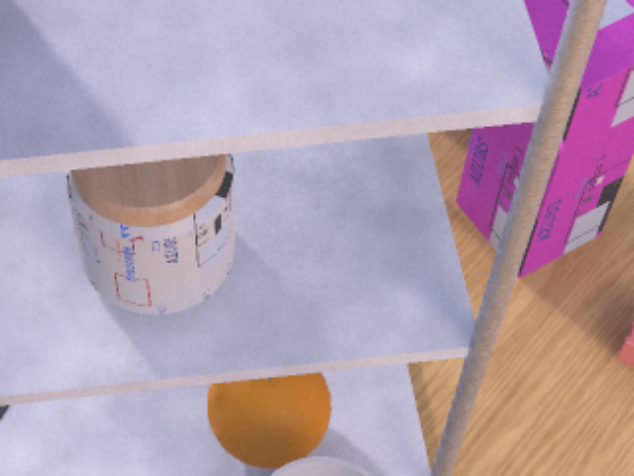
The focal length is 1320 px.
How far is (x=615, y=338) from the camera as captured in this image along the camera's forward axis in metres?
0.910

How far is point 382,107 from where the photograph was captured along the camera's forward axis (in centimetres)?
50.1

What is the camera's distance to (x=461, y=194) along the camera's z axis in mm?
948

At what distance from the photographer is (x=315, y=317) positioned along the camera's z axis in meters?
0.673

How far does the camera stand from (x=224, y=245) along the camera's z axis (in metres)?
0.649
